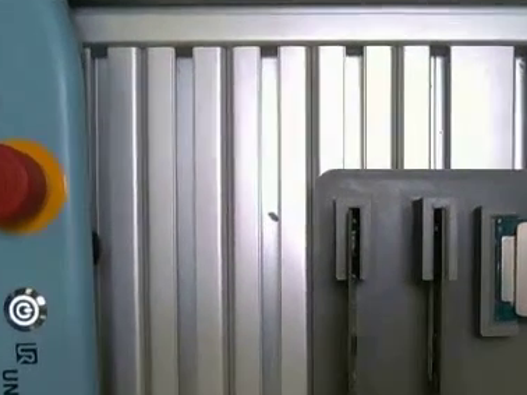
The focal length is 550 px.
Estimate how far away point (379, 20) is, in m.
0.253
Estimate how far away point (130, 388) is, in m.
0.258
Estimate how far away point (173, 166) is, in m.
0.256
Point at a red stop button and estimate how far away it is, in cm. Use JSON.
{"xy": [0, 182], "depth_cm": 19.6}
